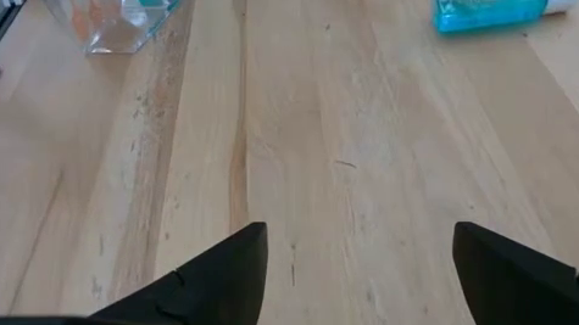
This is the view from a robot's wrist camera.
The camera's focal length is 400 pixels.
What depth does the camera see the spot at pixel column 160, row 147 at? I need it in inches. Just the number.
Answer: 10.0
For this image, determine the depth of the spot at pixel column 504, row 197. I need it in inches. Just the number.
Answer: 7.2
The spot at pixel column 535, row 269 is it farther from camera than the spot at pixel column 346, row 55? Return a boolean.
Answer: false
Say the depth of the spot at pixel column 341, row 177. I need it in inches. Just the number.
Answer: 8.3
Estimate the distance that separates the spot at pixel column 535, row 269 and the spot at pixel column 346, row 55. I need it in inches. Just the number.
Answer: 8.8
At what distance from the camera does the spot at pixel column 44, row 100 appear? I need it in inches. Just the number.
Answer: 12.3
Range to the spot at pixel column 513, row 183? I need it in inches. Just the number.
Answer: 7.4
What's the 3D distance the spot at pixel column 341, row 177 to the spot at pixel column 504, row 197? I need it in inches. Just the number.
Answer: 3.2
